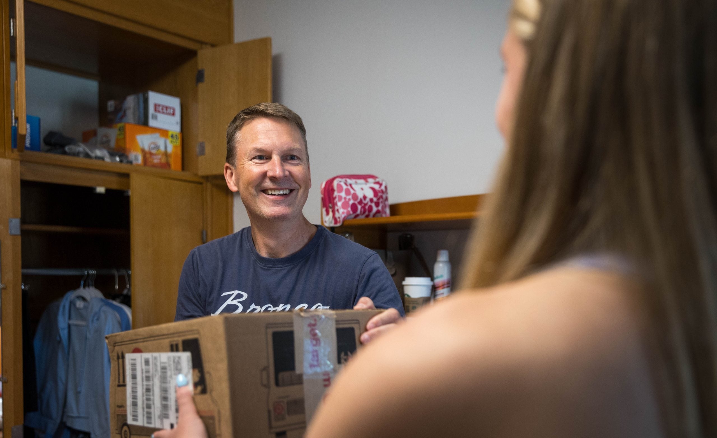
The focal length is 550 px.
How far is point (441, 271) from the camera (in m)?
2.047
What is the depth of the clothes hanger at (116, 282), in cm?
313.6
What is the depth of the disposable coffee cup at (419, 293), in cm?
200.8
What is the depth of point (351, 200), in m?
2.201
